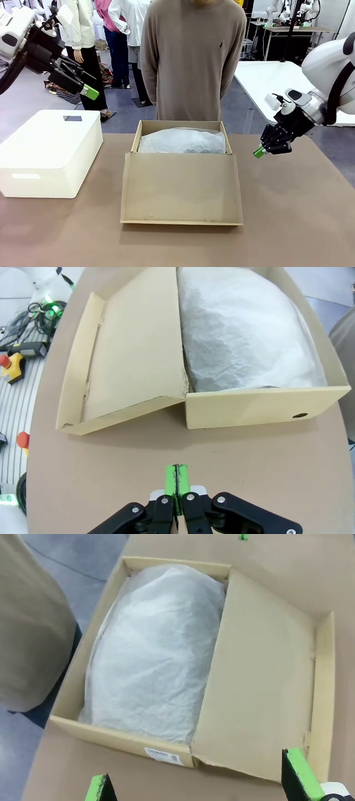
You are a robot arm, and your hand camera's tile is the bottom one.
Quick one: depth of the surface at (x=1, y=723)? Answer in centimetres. 161.9cm
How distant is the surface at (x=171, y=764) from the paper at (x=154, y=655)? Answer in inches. 7.1in
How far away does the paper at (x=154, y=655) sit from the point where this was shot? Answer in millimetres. 475mm
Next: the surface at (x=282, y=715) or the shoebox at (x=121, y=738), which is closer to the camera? the shoebox at (x=121, y=738)
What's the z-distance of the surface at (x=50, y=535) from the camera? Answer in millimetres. 2250mm
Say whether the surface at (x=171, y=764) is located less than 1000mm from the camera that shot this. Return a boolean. true
